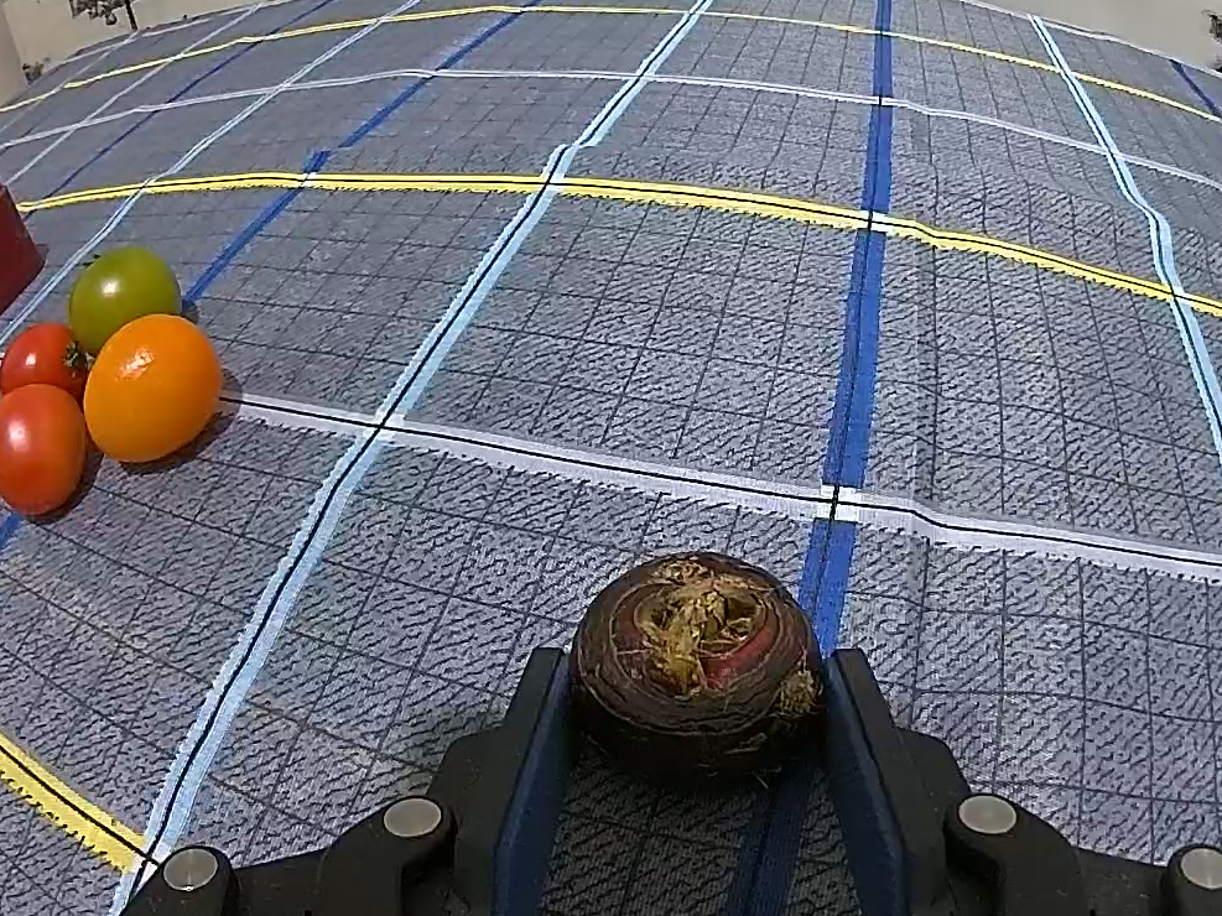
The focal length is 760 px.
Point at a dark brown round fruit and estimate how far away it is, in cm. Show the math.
Location: (696, 669)
Edges: (573, 682), (817, 655)
Apparent span = √((817 − 573)² + (682 − 655)²) = 245 px
True span ≈ 3.6 cm
Depth = focal length × true span / apparent span = 760 × 3.6 / 245 = 11.2 cm
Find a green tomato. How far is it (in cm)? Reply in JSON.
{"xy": [125, 284], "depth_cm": 16.5}
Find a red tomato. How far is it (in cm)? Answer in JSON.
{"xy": [42, 412], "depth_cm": 13.9}
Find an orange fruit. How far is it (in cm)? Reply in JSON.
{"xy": [152, 384], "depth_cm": 14.4}
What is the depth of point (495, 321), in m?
0.190
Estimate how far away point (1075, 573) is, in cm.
14.0
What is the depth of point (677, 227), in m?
0.216
